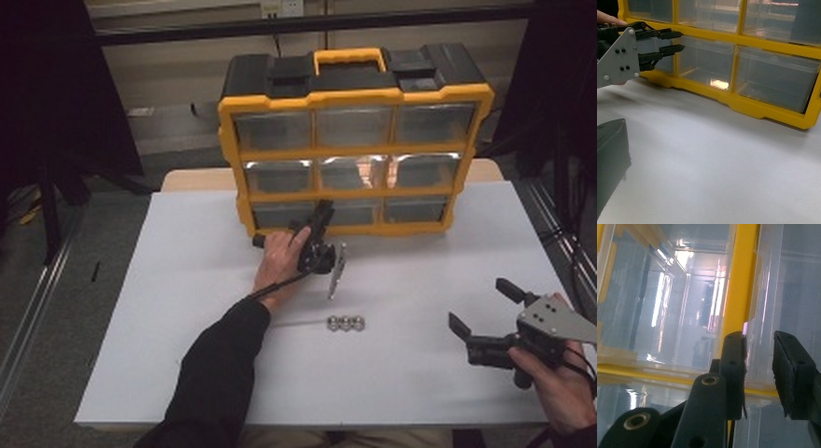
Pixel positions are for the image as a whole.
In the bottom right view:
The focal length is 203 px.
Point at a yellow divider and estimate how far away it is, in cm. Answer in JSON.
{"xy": [737, 294], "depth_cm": 9.6}
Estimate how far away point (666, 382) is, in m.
0.097
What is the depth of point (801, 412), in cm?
7.3
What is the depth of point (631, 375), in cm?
9.8
